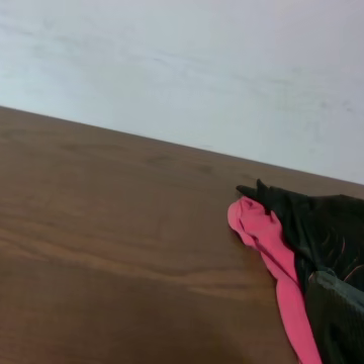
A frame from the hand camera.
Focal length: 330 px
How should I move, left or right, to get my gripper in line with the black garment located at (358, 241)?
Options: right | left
right
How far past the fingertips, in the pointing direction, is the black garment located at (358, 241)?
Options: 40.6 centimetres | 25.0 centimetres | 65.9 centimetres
25.0 centimetres
